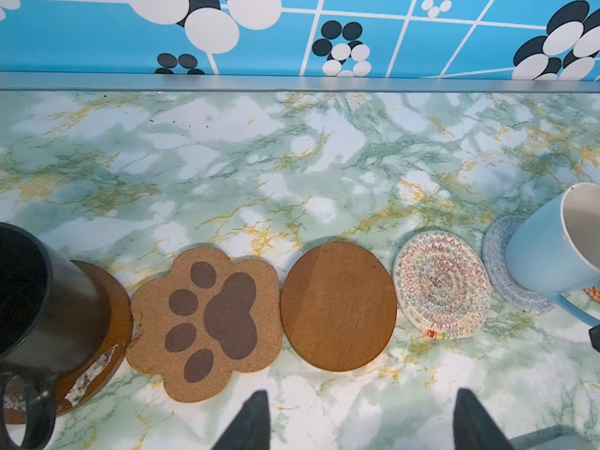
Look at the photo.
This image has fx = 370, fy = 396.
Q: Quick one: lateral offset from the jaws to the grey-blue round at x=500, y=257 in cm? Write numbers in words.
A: sixteen centimetres right
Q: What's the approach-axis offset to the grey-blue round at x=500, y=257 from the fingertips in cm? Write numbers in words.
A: twenty-seven centimetres
